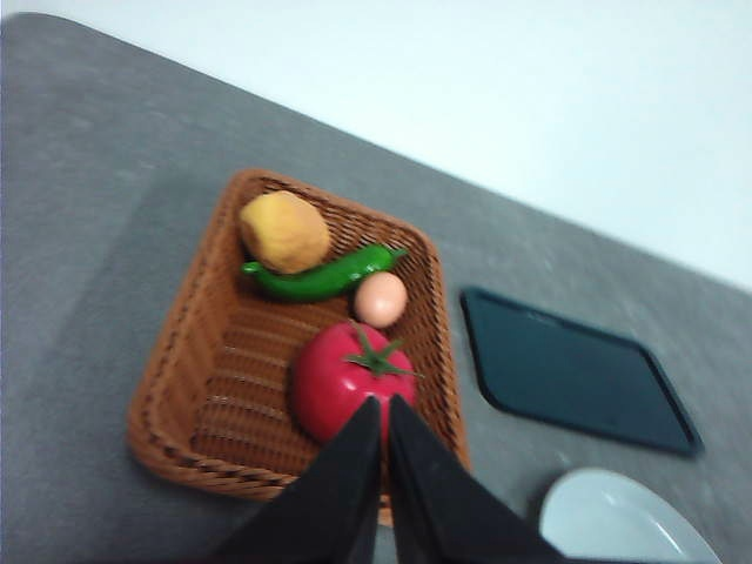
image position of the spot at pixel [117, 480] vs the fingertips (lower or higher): lower
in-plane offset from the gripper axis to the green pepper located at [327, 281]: left by 50 millimetres, down by 84 millimetres
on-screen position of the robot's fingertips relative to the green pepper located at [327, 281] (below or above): below
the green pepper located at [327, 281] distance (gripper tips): 328 millimetres
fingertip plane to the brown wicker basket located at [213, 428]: 176 millimetres
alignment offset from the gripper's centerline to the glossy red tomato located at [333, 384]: left by 32 millimetres, down by 99 millimetres
